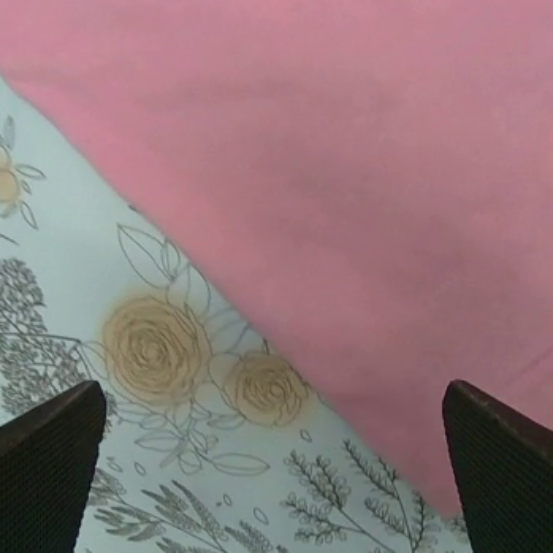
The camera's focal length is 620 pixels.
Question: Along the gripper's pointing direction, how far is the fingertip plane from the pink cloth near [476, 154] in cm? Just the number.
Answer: 6.4

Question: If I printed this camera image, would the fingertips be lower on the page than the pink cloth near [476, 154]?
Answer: yes

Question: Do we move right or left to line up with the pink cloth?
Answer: right

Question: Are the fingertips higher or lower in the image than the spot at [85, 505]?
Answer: higher

